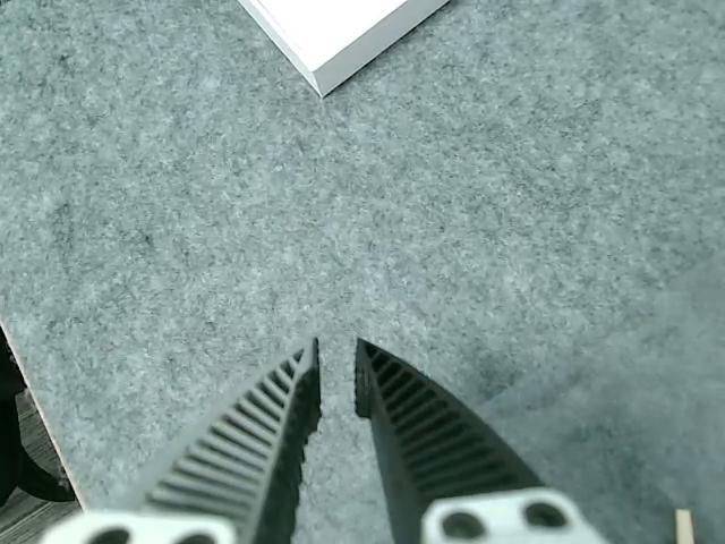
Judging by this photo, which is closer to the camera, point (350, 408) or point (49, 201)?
point (350, 408)

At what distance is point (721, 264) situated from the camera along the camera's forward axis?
0.660 ft

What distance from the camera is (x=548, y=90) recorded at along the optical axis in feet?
0.734

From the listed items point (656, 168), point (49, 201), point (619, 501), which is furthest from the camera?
point (49, 201)

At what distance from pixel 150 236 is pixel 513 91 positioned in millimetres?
175

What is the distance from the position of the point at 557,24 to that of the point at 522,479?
0.214 m

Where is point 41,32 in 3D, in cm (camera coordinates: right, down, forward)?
(-16.5, -12.4, 26.3)

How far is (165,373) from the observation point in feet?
0.723

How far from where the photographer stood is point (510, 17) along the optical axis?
23.3cm

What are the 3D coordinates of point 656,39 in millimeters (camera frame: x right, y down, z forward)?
(128, -102, 222)

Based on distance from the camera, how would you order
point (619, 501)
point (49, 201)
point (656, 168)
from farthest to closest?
point (49, 201) → point (656, 168) → point (619, 501)

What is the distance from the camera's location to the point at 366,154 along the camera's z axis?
0.750 feet

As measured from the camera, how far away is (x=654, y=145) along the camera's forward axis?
0.700 feet

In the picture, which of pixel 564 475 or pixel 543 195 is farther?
pixel 543 195

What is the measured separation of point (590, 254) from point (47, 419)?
0.239 meters

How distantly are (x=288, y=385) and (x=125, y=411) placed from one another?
0.469ft

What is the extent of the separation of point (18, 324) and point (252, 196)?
120 millimetres

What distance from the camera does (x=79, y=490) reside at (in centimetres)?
21.3

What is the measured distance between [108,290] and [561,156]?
8.15 inches

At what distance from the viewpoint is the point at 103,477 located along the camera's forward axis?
0.701 feet

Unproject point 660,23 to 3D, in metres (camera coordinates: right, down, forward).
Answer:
(0.131, -0.109, 0.224)

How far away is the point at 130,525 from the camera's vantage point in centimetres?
7.1

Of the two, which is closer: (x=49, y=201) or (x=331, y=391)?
(x=331, y=391)
